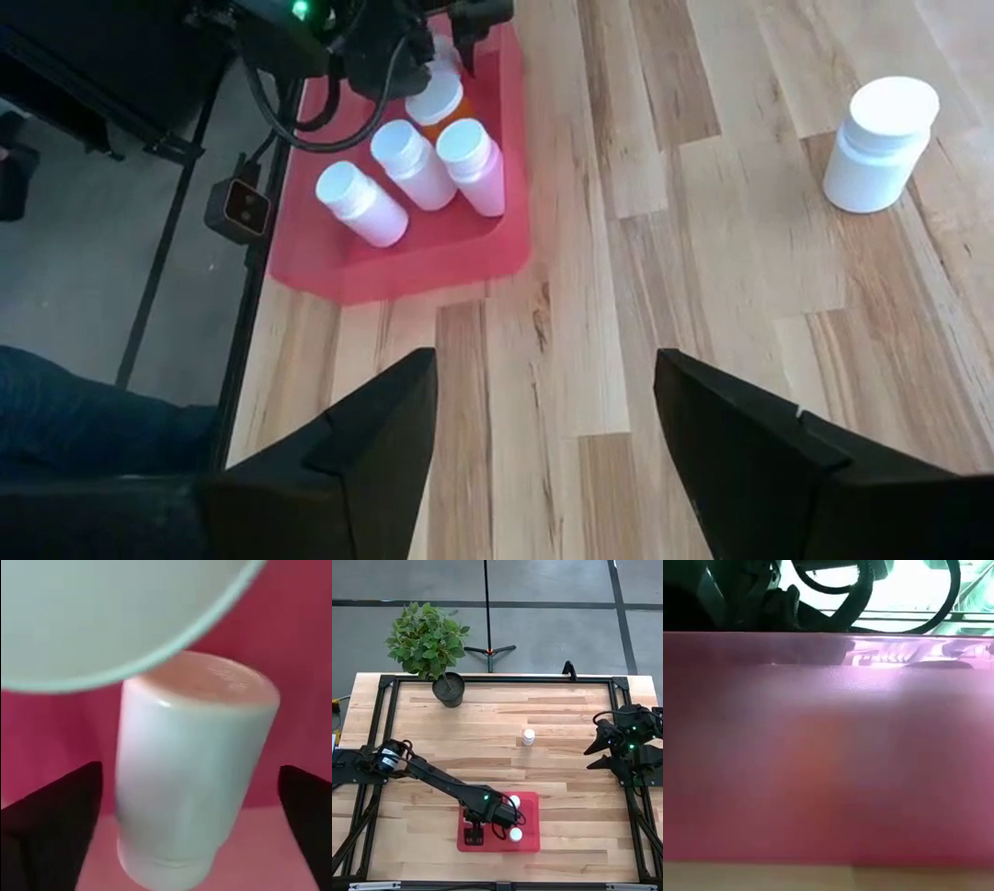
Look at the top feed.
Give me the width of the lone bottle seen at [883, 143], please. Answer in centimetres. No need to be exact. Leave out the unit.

4

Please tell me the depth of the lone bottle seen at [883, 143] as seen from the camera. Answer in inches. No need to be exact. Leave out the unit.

10

